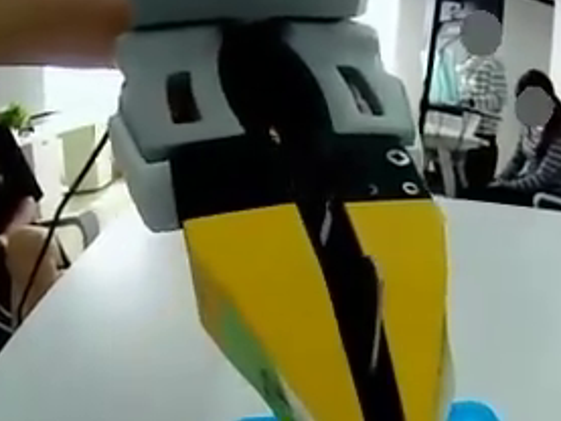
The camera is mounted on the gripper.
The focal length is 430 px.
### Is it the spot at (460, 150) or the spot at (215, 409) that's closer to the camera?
The spot at (215, 409)

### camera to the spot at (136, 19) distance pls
Around 0.12 metres

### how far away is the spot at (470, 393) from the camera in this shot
Around 0.24 metres

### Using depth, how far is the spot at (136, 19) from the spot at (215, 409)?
Around 0.21 metres

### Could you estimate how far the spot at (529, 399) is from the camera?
Around 0.23 metres

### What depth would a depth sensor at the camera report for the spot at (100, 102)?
Around 4.06 metres

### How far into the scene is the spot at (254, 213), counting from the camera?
Around 0.08 metres

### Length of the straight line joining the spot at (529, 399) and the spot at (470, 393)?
Around 0.04 metres

